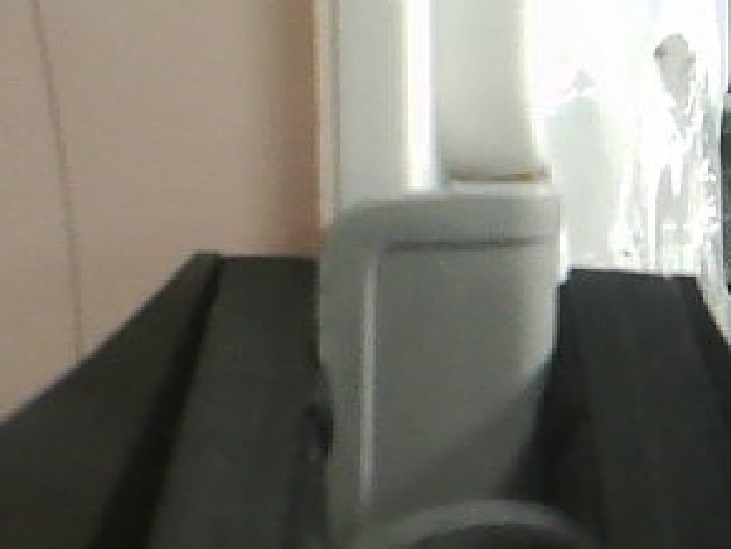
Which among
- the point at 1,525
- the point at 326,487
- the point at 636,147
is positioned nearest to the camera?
the point at 1,525

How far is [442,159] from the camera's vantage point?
0.100 meters

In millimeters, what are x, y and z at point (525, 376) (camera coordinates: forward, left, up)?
(100, -13, -8)

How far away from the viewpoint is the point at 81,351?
12.6 cm

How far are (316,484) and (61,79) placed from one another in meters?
0.046

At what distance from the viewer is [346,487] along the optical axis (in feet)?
0.328

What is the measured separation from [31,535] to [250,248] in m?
0.042

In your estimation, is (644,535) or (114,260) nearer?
(644,535)

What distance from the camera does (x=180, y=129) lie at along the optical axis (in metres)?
0.110

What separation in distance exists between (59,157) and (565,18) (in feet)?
0.162

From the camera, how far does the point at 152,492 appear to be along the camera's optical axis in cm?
8.3

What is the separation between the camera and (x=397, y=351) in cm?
9.9

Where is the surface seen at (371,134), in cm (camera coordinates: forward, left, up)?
(10.0, -0.1, 1.1)

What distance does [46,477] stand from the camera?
0.258 ft

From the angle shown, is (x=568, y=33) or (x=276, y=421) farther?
(x=568, y=33)

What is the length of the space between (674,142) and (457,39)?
8.1 centimetres

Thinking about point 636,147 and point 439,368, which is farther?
point 636,147

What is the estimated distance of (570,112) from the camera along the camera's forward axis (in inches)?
4.65

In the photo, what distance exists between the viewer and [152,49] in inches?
4.36

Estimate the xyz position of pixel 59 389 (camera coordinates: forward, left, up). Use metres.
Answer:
(0.089, 0.021, -0.008)

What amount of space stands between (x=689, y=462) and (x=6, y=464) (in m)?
0.044

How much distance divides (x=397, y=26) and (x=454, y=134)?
0.010 m

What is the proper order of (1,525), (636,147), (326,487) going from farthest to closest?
(636,147) → (326,487) → (1,525)
